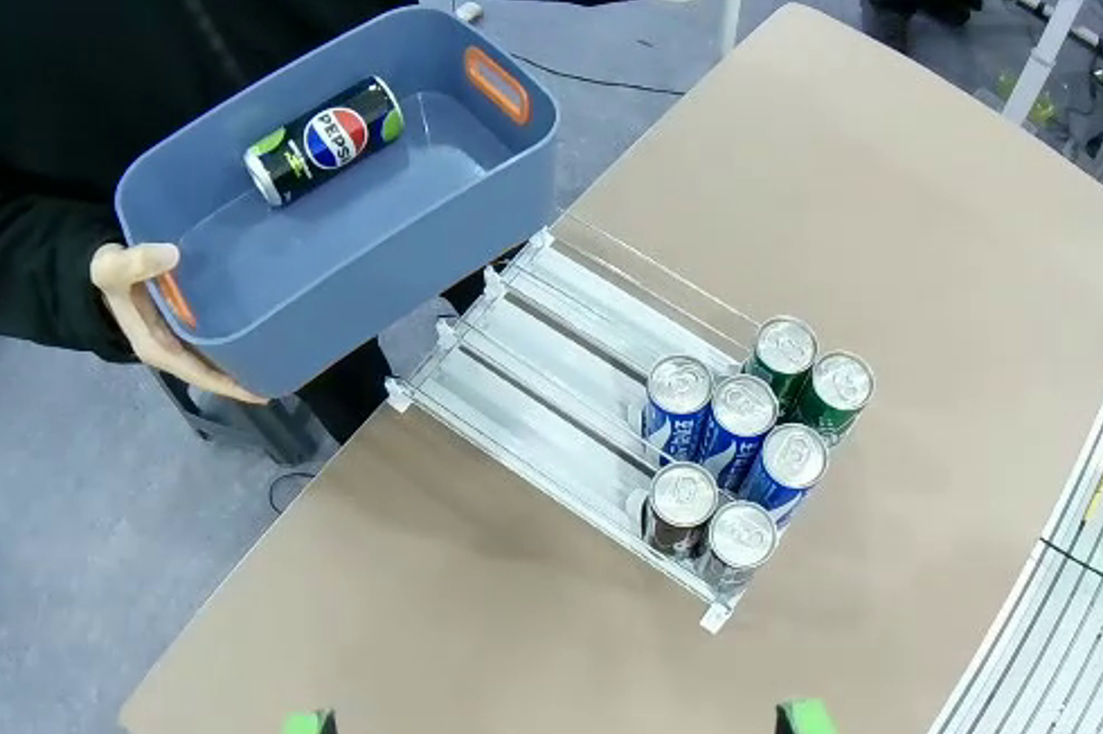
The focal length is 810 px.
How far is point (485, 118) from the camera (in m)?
0.615
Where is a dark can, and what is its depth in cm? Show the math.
Location: (683, 498)
Endpoints: (649, 501), (711, 516)
Apparent size = √((711 − 649)² + (516 − 501)²) = 64 px
Actual size ≈ 4.7 cm
Depth = focal length × actual size / apparent size = 810 × 4.7 / 64 = 59.5 cm
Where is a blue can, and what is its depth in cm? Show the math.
Location: (788, 464)
Endpoints: (762, 450), (810, 488)
Apparent size = √((810 − 762)² + (488 − 450)²) = 61 px
Actual size ≈ 4.6 cm
Depth = focal length × actual size / apparent size = 810 × 4.6 / 61 = 61.1 cm
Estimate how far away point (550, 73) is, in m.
2.086
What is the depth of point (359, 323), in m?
0.547
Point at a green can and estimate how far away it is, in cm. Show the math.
Location: (834, 397)
Endpoints: (810, 377), (859, 411)
Apparent size = √((859 − 810)² + (411 − 377)²) = 60 px
Actual size ≈ 4.6 cm
Depth = focal length × actual size / apparent size = 810 × 4.6 / 60 = 62.1 cm
